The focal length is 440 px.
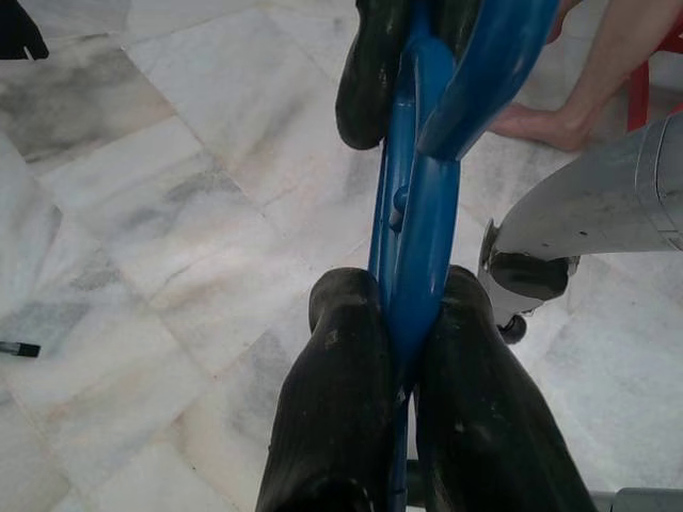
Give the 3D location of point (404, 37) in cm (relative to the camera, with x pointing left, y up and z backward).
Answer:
(-1.5, 5.6, -10.7)

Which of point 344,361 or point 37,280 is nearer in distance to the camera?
point 344,361

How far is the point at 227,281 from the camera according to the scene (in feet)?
2.803

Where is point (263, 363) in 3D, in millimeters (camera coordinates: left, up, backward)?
(153, -193, -799)

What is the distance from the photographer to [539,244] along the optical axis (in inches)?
14.95

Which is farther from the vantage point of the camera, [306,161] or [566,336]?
[306,161]

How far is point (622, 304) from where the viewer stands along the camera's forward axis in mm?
826

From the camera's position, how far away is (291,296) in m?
0.840

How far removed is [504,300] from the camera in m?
0.507

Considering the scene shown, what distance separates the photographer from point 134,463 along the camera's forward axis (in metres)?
0.754

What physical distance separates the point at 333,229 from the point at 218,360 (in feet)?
1.109

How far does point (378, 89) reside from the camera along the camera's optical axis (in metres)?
0.114

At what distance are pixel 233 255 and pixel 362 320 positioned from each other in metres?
0.832

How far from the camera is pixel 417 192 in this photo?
0.070m

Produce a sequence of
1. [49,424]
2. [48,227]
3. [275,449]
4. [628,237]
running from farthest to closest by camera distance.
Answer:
1. [48,227]
2. [49,424]
3. [628,237]
4. [275,449]

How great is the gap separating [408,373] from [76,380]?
91.7 centimetres

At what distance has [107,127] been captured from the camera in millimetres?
979

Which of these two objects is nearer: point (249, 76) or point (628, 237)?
point (628, 237)

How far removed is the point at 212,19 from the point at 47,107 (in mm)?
448

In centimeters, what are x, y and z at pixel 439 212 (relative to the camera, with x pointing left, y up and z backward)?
(-1.5, 0.8, -6.9)

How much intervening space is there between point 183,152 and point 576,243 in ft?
2.801

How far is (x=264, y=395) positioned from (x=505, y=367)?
774 millimetres

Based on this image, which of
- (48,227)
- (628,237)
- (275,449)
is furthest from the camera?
(48,227)
